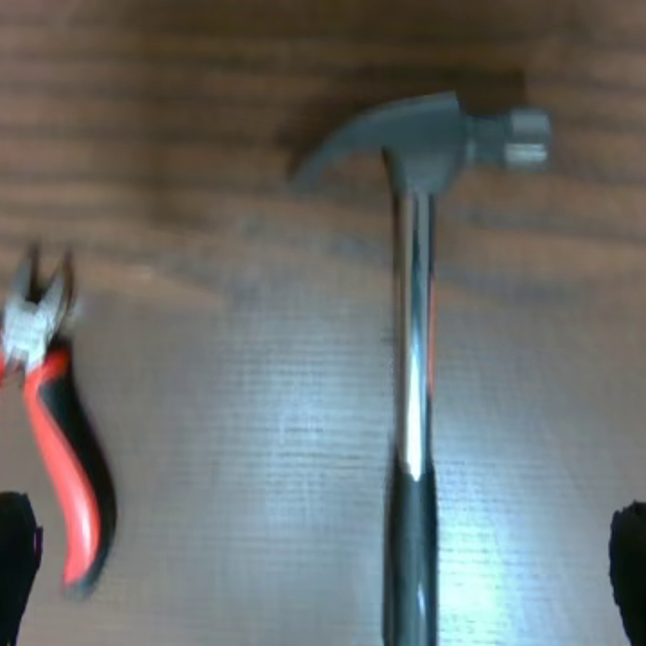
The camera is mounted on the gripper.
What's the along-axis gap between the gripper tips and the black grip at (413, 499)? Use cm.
6.3

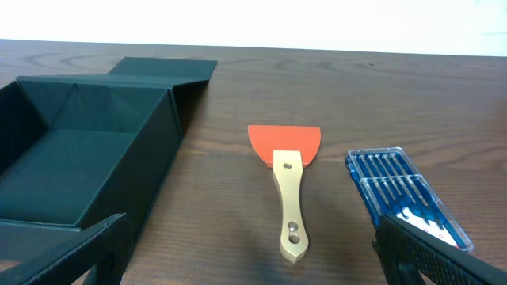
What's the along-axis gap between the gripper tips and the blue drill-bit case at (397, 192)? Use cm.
15.5

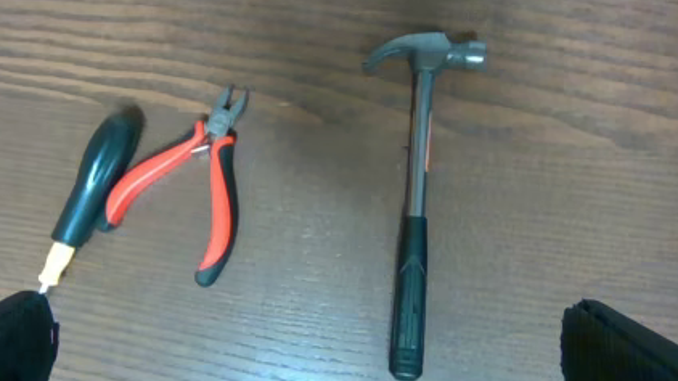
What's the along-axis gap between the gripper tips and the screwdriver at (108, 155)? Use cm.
18.3

